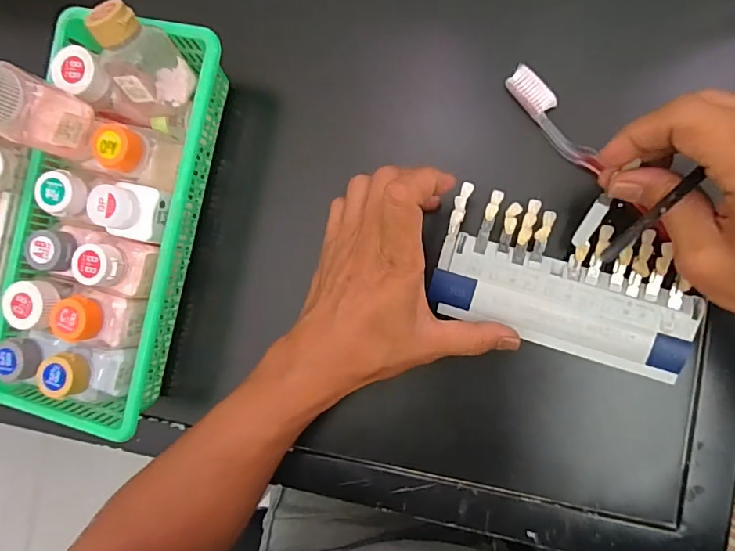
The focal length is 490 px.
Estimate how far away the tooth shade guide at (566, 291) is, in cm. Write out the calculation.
Opposite edges: (443, 244), (702, 322)
Actual size ≈ 18.6 cm
Size in pixels = sqrt((702 - 443)^2 + (322 - 244)^2) = 270 px
Distance from the camera = focal length * actual size / size in pixels = 490 * 18.6 / 270 = 33.8 cm
